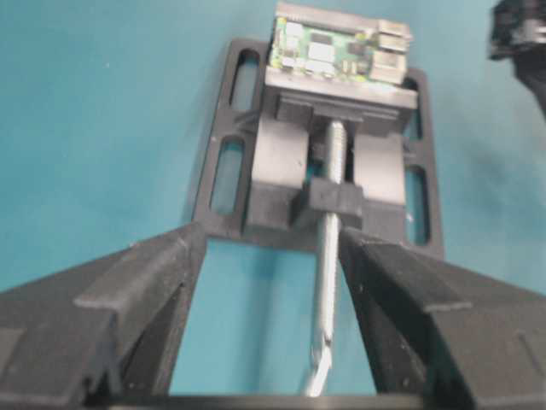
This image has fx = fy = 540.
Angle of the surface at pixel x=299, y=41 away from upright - 84°
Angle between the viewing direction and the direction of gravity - 35°
